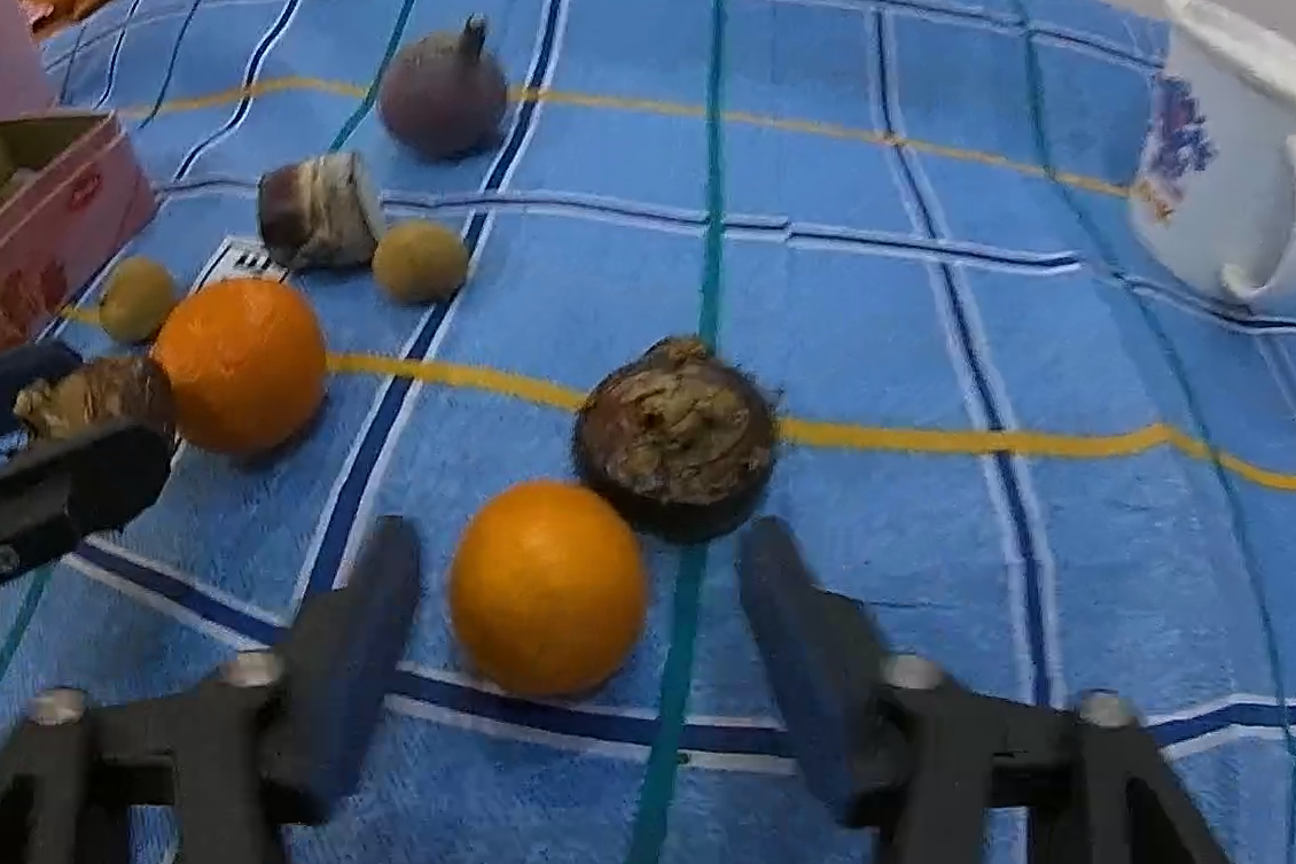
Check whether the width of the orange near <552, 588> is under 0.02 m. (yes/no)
No
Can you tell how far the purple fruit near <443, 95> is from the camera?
24.2 cm, roughly.
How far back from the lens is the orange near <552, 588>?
The camera is 10.6 cm from the orange near <552, 588>.
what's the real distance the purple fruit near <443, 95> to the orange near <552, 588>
Just about 19.3 cm.
